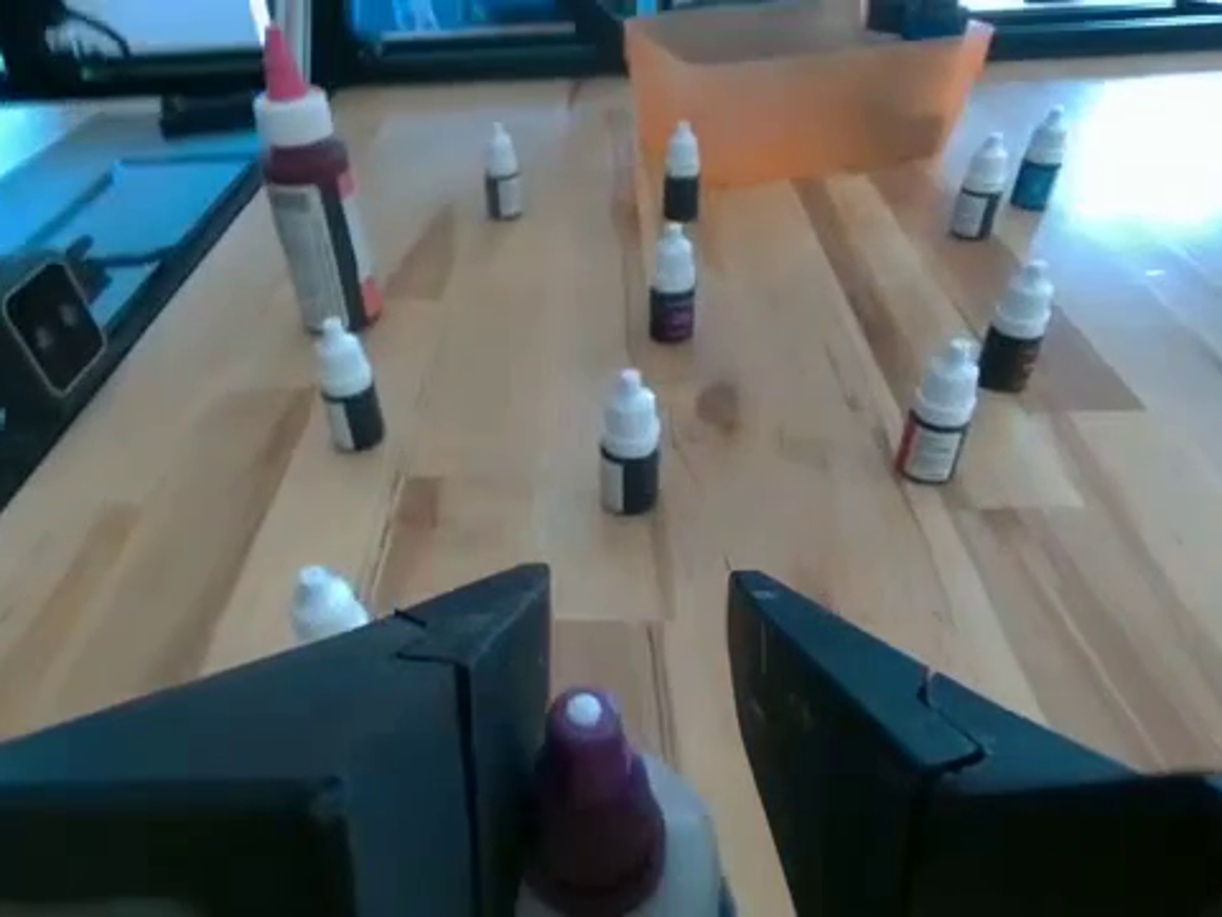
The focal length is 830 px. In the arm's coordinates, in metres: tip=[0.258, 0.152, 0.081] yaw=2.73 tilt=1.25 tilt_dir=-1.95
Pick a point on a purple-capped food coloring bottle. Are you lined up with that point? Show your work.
Purple-capped food coloring bottle: at (586, 765)
Where the gripper would land if it went straight down: below the picture
Gap right in the picture ≈ -0.008 m
Gap up in the picture ≈ -0.029 m, after correcting for the viewing angle (in raw pixels, the point is above the landing spot)
Picture right, in the arm's axes = (cos(yaw), sin(yaw)) = (cos(2.73), sin(2.73)) = (-0.916, 0.400)
Picture up, in the arm's axes = (-sin(yaw), cos(yaw)) = (-0.400, -0.916)
Move = gap right × picture right + gap up × picture up = -0.008 × (-0.916, 0.400) + (-0.029) × (-0.400, -0.916) = (0.019, 0.023) m
New position = tip + move = (0.258, 0.152) + (0.019, 0.023) = (0.277, 0.175) m
Length of the move = √(0.019² + 0.023²) = 0.030 m
Lined up (within 0.02 m)? 0.030 ≥ 0.02, so no
